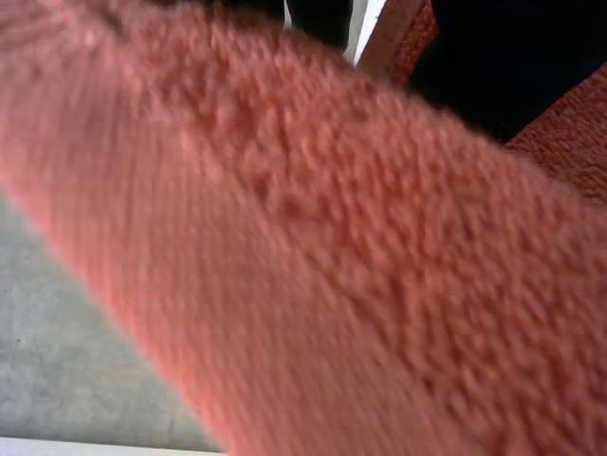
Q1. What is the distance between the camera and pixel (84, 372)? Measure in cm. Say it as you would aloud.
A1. Forty-nine centimetres

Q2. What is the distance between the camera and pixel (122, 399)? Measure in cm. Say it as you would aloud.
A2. Fifty-one centimetres

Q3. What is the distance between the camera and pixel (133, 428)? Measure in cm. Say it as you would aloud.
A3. Fifty-one centimetres

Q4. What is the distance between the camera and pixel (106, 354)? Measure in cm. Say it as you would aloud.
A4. Fifty centimetres

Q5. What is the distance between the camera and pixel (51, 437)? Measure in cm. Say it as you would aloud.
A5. Forty-nine centimetres

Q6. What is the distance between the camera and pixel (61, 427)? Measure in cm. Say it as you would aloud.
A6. Forty-nine centimetres

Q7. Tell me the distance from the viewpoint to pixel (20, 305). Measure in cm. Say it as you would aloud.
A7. Forty-seven centimetres

